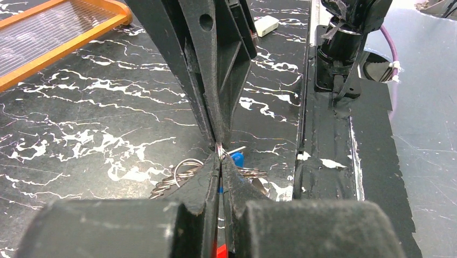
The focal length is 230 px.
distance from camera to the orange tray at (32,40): 0.42 meters
